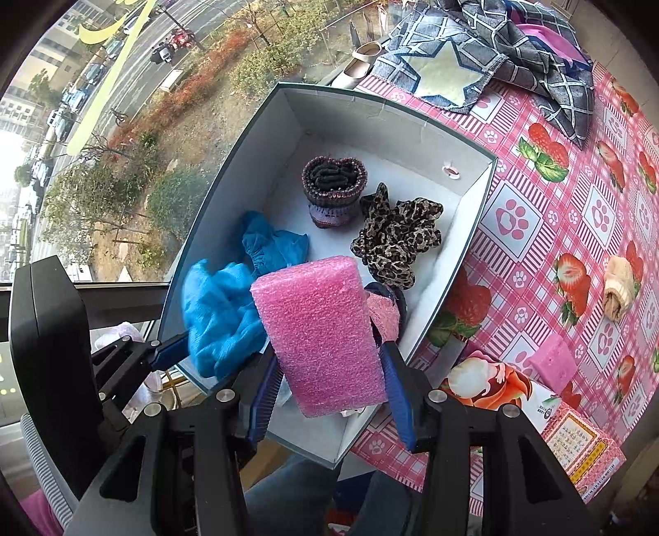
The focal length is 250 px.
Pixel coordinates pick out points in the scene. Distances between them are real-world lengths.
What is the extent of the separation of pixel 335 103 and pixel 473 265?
0.213 m

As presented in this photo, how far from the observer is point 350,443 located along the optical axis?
6.61 inches

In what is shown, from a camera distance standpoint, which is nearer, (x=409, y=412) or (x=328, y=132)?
(x=409, y=412)

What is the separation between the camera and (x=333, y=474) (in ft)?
1.292

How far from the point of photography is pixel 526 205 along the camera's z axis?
0.731 ft

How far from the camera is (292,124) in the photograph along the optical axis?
9.41 inches

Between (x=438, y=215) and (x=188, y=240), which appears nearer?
(x=188, y=240)

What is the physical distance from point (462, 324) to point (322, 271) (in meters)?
0.206

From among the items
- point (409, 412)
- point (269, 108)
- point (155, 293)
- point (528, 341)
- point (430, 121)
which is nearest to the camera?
point (409, 412)

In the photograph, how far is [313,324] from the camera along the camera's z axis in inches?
4.12

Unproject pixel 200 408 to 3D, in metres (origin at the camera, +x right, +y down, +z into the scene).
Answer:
(-0.042, 0.040, 0.066)

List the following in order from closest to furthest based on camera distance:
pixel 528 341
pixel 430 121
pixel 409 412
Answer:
pixel 409 412 → pixel 430 121 → pixel 528 341

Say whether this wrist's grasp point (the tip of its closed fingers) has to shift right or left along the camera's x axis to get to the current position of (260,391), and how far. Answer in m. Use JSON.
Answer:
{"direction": "left", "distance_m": 0.026}

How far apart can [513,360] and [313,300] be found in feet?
0.863

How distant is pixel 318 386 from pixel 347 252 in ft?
0.563

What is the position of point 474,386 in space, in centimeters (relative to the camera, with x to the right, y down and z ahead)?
(12.2, 9.0, 18.0)

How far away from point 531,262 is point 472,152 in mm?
155

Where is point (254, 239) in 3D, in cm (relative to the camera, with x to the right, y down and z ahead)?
(-7.5, -4.1, 23.5)

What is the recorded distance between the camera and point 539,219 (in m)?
0.219

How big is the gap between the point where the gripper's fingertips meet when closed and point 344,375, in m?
0.020

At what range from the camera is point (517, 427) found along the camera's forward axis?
0.052m

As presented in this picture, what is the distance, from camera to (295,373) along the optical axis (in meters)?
0.109

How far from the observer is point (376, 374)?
4.40 inches

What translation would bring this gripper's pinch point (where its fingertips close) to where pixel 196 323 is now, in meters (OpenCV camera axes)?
(-0.083, -0.012, 0.007)

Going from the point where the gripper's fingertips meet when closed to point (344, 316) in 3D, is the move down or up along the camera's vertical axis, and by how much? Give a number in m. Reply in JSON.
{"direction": "up", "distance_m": 0.022}

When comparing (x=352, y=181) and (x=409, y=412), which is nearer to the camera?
(x=409, y=412)

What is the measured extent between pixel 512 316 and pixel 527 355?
0.055m
